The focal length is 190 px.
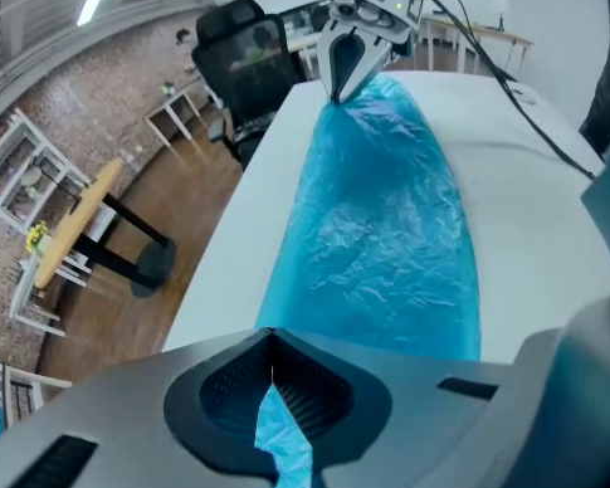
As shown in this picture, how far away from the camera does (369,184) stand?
0.581 ft

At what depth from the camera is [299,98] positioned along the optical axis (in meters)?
0.336

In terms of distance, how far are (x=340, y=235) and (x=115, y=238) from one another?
9.405ft

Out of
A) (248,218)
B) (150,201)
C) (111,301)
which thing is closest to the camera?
(248,218)

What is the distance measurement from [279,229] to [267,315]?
83mm

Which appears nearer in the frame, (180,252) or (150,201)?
(180,252)

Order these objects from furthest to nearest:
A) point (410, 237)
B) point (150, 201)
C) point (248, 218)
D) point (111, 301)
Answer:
1. point (150, 201)
2. point (111, 301)
3. point (248, 218)
4. point (410, 237)

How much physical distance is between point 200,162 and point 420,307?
2.472 m

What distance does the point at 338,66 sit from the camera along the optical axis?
0.189m

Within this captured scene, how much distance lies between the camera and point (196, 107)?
10.528 feet

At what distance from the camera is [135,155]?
7.417 feet

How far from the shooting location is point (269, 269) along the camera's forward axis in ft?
0.545

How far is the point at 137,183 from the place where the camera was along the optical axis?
2303 millimetres

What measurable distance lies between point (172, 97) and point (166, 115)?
2.907 feet

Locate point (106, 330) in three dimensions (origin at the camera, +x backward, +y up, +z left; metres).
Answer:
(-1.029, -0.811, 1.669)

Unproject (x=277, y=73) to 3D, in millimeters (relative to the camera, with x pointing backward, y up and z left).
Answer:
(-796, 923, 111)

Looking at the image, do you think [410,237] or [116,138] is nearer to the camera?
[410,237]

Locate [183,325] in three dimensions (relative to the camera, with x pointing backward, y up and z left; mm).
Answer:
(-153, -82, 114)

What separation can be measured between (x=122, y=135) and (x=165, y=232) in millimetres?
2453

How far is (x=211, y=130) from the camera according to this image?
0.709m

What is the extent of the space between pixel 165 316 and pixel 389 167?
56.22 inches

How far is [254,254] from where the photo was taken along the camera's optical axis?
0.177 metres

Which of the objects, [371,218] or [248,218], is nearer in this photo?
[371,218]
